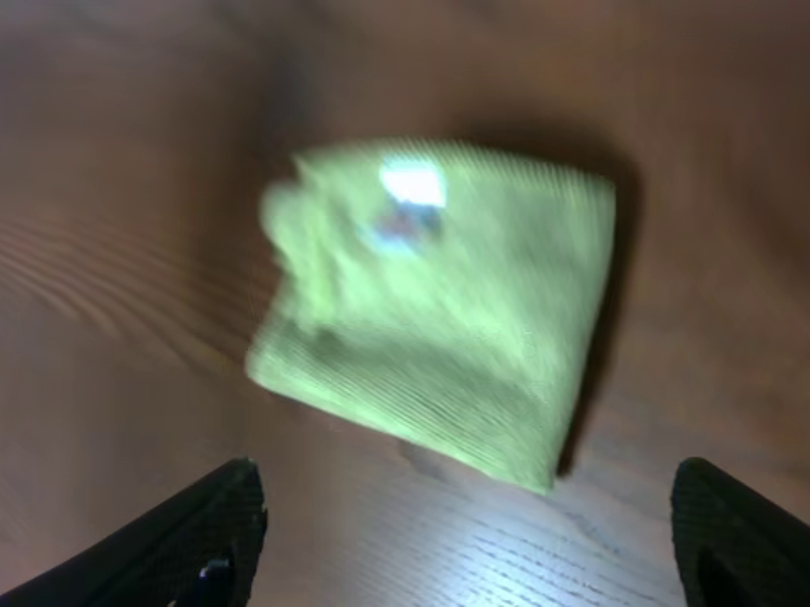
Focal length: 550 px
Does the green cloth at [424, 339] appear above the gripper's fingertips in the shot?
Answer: yes
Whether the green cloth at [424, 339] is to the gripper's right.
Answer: no
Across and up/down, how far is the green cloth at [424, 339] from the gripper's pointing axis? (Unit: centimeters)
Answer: left: 1.6 and down: 4.4
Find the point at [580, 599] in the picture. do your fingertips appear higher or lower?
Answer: higher
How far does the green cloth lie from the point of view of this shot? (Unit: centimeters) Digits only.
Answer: 24.0
